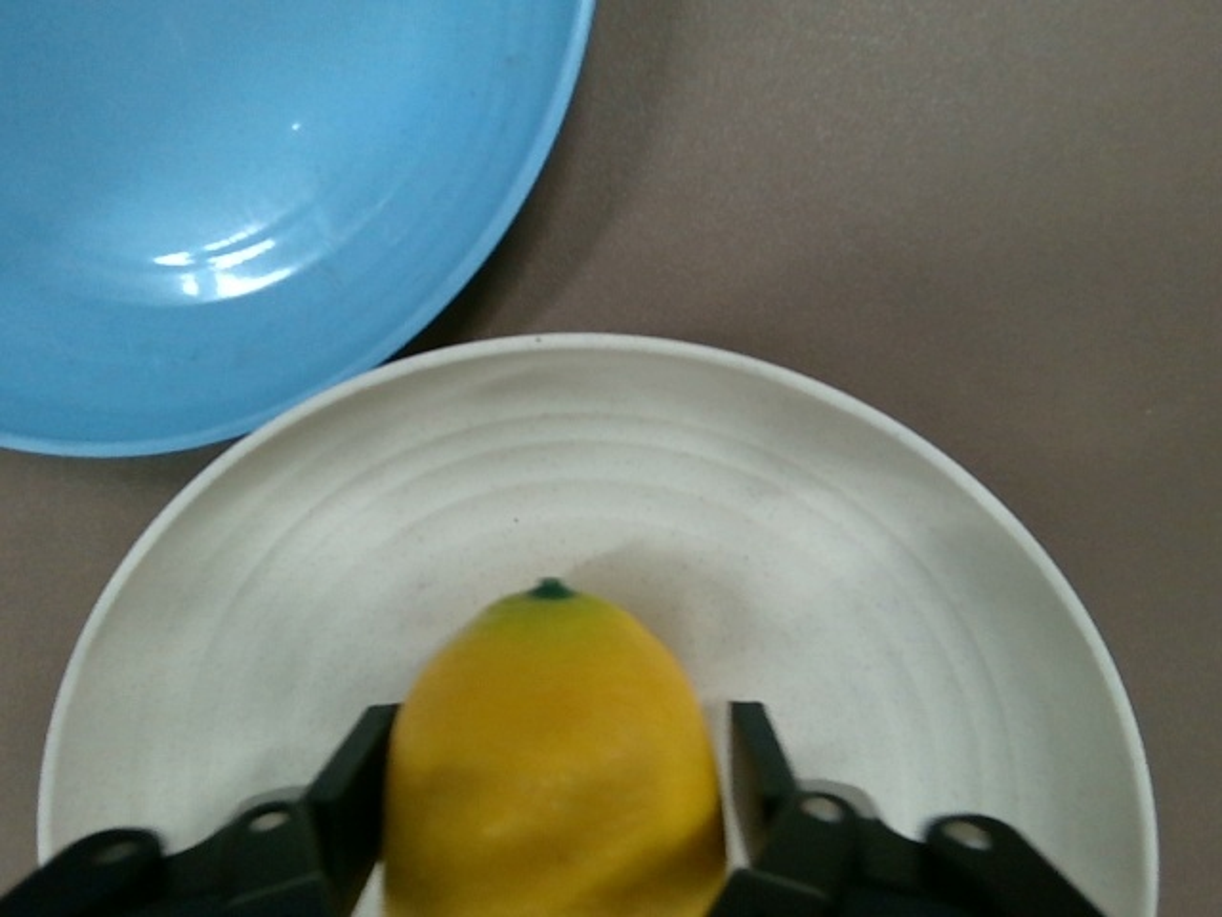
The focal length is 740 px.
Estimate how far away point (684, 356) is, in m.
0.138
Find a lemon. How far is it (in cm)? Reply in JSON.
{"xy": [554, 765], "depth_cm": 11.2}
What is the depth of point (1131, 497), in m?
0.164
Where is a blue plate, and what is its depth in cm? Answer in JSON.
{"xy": [252, 191], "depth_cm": 16.2}
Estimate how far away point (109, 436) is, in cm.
15.0
